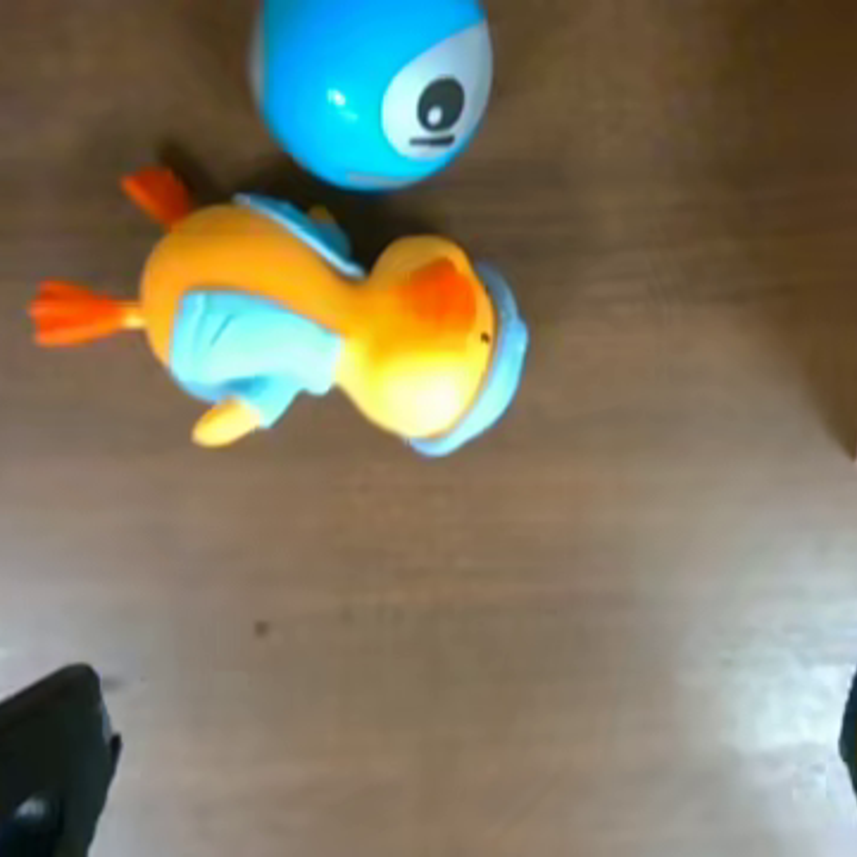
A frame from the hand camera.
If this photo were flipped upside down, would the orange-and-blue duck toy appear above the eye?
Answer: yes
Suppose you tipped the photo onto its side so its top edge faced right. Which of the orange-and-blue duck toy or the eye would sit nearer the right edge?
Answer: the eye
